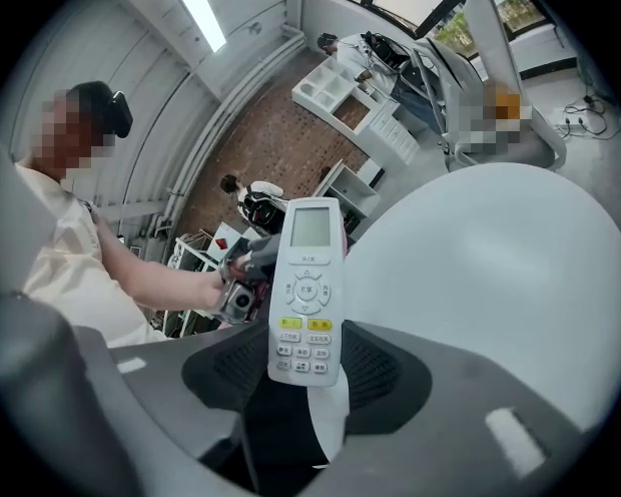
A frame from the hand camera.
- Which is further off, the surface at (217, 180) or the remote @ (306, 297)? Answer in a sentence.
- I think the surface at (217, 180).
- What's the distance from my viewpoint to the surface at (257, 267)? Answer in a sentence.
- It's about 6.9 inches away.
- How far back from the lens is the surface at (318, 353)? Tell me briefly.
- Roughly 3.4 inches from the viewpoint.
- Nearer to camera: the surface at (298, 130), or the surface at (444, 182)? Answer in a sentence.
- Pretty sure it's the surface at (444, 182).
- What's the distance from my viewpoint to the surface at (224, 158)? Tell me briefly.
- Depth: 77.0 inches.
